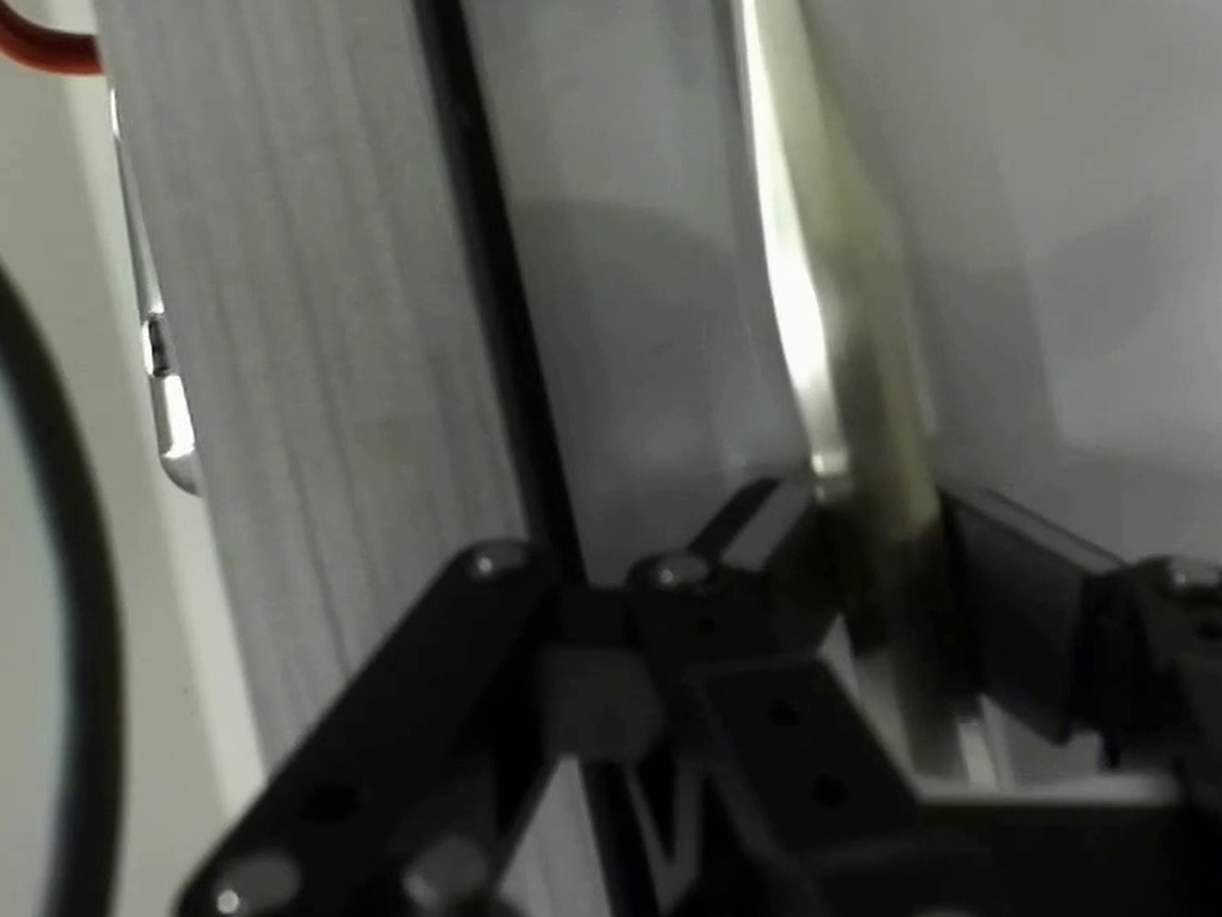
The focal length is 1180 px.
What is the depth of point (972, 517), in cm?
14.2
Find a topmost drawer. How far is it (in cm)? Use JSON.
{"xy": [1211, 165], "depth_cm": 15.8}
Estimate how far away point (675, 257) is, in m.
0.16
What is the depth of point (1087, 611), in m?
0.12
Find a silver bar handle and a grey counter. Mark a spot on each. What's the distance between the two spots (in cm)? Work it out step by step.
Silver bar handle: at (806, 212), depth ≈ 14.3 cm
Grey counter: at (273, 199), depth ≈ 13.9 cm
Offset in the image plane ≈ 6.3 cm
Depth offset = 14.3 - 13.9 = 0.4 cm
Straight-line distance = √(offset in the image plane² + depth offset²) = √(6.3² + 0.4²) = 6.3 cm
